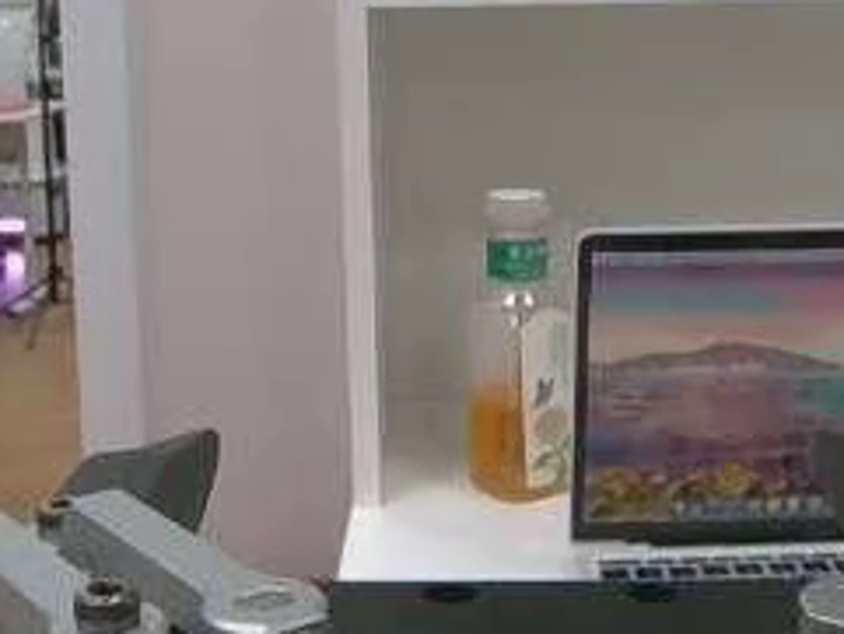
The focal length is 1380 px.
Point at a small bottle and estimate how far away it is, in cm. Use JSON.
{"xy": [520, 334], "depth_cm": 89.5}
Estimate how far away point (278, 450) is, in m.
1.164
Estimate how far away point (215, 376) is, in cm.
115.7
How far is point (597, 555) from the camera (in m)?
0.806
